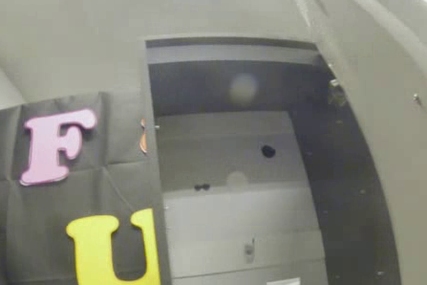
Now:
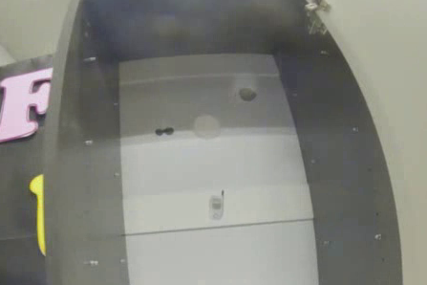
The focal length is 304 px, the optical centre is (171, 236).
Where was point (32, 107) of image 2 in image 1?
[61, 151]
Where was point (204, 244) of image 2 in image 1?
[241, 283]
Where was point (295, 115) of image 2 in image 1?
[309, 171]
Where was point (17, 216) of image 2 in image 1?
[55, 257]
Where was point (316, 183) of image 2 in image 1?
[328, 229]
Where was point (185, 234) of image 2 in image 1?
[225, 275]
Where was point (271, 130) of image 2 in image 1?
[290, 184]
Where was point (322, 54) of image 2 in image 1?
[338, 122]
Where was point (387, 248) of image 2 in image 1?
[387, 281]
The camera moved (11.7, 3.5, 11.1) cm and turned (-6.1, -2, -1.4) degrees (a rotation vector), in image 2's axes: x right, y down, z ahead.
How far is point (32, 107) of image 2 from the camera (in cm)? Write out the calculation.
Same point in image 1: (61, 151)
Lens distortion: too large to triangulate
Depth by eye ~ 88.0 cm
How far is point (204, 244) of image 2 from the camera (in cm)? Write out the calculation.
Same point in image 1: (241, 283)
Lens distortion: too large to triangulate
Depth by eye ~ 56.2 cm
